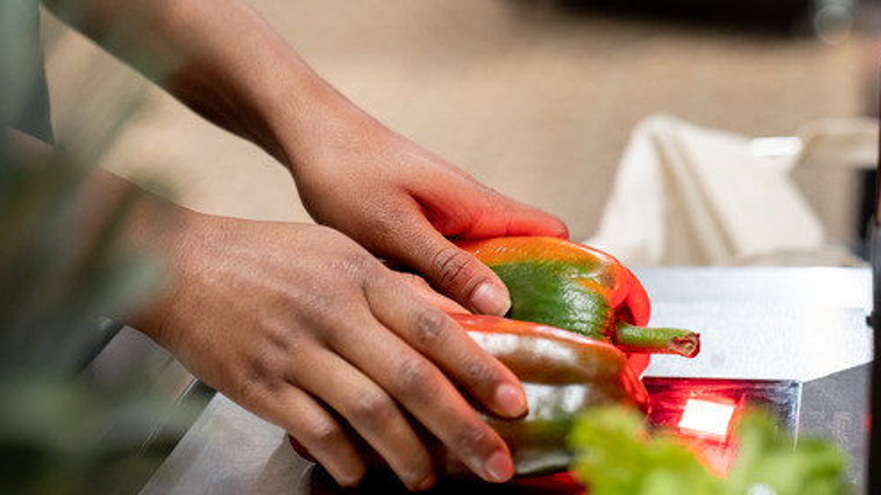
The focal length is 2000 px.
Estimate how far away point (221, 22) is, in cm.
93.0
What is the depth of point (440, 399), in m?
0.768
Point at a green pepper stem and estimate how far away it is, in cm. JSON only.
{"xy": [657, 340], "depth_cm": 84.8}
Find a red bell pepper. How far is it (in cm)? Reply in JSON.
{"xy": [581, 294], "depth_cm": 84.7}
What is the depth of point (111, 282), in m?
0.547
